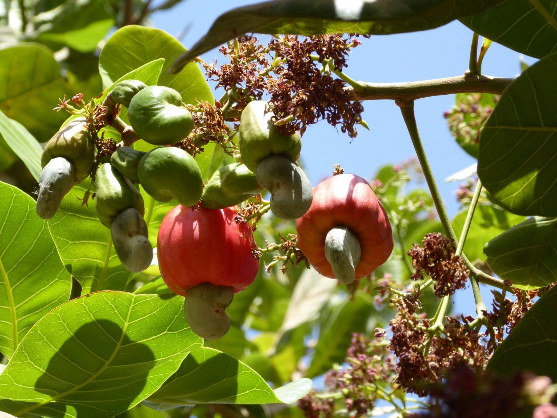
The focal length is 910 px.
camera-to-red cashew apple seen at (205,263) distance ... 452 mm.
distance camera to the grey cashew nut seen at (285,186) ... 395 mm.
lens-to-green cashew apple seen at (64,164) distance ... 407 mm.
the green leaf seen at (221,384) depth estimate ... 502 mm.
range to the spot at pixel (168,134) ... 408 mm.
